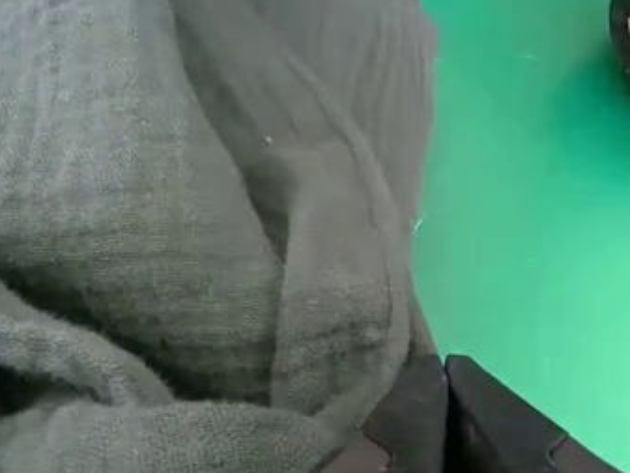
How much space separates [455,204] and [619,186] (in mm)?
79

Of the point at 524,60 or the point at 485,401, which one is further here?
the point at 524,60

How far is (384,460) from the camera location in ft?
0.213

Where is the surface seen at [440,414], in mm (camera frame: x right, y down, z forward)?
(17, 24, 78)

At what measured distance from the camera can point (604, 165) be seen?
273mm

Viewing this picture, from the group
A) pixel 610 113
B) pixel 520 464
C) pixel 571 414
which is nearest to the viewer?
pixel 520 464

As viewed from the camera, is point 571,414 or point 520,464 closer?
point 520,464

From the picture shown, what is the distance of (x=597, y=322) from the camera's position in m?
0.234

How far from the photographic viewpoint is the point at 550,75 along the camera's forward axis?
0.979 feet

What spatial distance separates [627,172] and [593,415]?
11.9cm

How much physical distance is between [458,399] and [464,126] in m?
0.218

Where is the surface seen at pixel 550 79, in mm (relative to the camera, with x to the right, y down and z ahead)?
(118, -78, 298)

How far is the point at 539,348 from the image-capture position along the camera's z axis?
228 millimetres

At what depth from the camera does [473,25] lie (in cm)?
31.4

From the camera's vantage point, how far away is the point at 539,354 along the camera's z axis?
0.227m

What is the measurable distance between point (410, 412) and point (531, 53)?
274mm

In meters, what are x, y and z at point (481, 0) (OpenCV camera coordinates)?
(0.089, -0.125, 0.323)

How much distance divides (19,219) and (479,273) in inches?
7.02

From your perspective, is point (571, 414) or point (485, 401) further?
point (571, 414)

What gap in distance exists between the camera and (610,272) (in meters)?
0.245

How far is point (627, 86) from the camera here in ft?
0.973

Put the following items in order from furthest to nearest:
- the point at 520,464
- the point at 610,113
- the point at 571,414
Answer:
the point at 610,113, the point at 571,414, the point at 520,464
